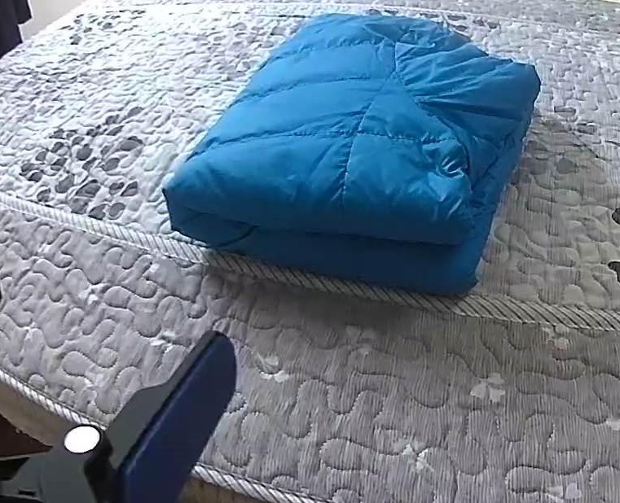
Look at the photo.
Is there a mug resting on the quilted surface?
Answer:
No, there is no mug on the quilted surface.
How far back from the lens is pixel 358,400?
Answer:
Relative to the camera, pixel 358,400 sits at a depth of 0.297 m.
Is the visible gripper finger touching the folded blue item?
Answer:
The visible finger is not touching the folded blue item.
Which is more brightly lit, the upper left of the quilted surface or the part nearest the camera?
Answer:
The upper left of the quilted surface is more brightly lit.
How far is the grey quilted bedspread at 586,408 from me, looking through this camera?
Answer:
The grey quilted bedspread at 586,408 sits 0.262 m from the camera.
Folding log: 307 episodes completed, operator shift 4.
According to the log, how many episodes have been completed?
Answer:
The log says 307 episodes have been completed.
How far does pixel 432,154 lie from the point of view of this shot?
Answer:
From the lens, pixel 432,154 is about 0.299 m away.
